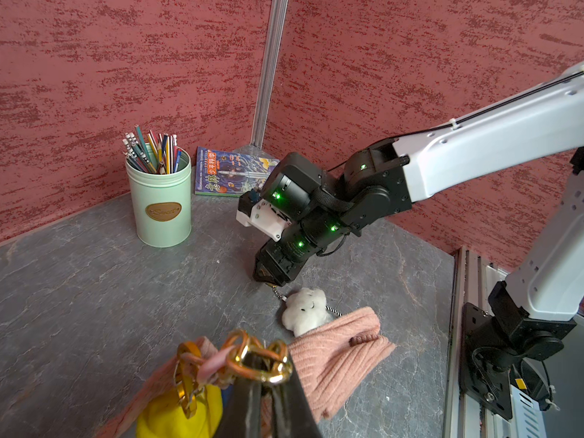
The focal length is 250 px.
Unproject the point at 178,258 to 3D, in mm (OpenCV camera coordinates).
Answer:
(-220, 71, 453)

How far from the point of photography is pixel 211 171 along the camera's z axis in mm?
671

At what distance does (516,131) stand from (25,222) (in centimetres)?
73.1

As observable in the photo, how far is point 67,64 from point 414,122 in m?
0.749

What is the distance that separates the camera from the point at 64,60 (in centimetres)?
35.8

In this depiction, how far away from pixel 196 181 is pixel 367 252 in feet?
1.520

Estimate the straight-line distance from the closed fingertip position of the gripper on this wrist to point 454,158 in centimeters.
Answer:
26.8

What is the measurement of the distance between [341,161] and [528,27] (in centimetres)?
44.9

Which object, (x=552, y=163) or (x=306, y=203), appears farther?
(x=552, y=163)

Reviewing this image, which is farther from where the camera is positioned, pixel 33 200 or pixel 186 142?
pixel 186 142

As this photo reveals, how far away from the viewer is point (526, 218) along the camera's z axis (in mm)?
647

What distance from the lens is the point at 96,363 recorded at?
0.988 ft

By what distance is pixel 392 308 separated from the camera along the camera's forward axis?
51.3 cm

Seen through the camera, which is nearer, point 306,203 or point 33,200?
point 306,203

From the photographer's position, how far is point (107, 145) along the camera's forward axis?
18.72 inches

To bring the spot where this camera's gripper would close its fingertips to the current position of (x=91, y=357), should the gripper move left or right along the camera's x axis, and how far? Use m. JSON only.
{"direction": "left", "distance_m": 0.259}

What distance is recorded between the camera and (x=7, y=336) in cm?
28.8

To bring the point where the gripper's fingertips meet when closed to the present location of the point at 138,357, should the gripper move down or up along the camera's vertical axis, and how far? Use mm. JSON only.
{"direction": "down", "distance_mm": 130}

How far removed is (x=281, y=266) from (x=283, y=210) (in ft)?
0.311

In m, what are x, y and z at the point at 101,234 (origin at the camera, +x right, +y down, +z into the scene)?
(-0.369, 0.028, 0.439)

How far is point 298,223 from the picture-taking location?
0.359 meters

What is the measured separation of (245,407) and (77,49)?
0.549 m

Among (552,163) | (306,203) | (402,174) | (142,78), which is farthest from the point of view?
(552,163)

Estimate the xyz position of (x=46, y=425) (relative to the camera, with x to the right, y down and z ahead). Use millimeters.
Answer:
(-275, 216, 248)

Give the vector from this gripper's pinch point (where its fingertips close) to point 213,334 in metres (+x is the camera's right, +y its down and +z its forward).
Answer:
(-0.113, 0.118, 0.279)

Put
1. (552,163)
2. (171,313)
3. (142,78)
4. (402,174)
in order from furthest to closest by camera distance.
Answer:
1. (552,163)
2. (142,78)
3. (171,313)
4. (402,174)

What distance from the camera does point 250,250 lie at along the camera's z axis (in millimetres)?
519
